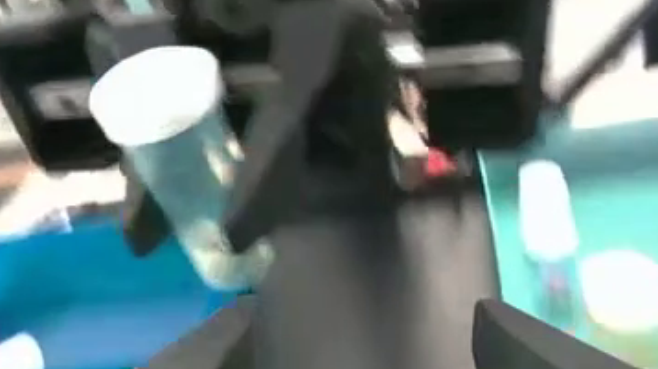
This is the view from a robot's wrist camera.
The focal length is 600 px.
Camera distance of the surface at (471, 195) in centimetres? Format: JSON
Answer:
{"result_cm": 56.7}
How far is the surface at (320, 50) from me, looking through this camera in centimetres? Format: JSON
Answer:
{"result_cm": 17.4}
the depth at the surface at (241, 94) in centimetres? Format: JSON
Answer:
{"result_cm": 20.5}
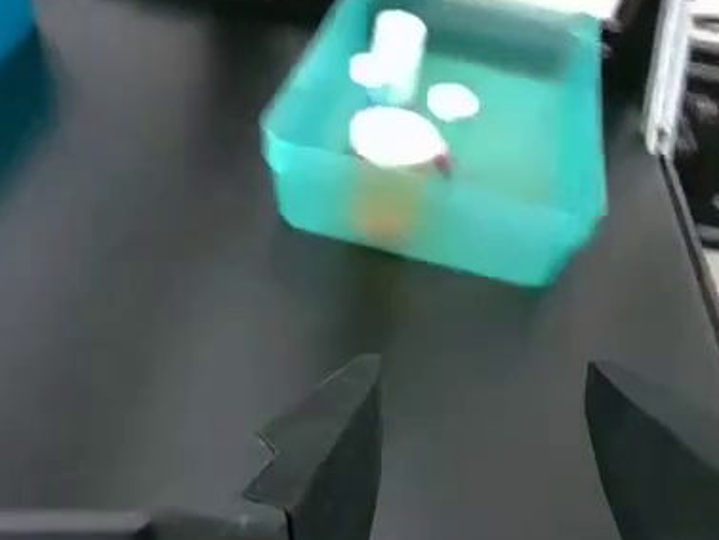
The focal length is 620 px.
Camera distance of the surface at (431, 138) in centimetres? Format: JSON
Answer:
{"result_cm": 33.5}
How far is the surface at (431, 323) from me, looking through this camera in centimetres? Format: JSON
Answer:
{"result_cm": 33.9}
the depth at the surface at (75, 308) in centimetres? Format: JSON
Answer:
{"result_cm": 32.4}
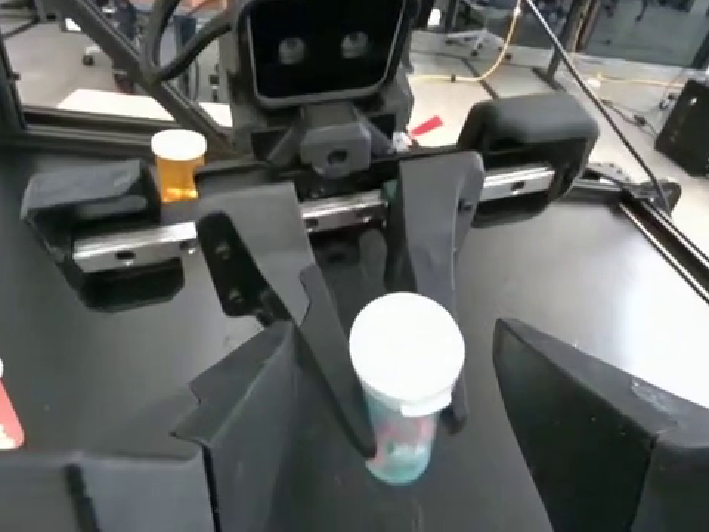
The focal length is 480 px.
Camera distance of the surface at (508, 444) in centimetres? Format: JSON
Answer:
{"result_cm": 30.1}
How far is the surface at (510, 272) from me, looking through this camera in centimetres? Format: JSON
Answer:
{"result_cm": 45.0}
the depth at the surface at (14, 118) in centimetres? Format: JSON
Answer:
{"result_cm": 49.0}
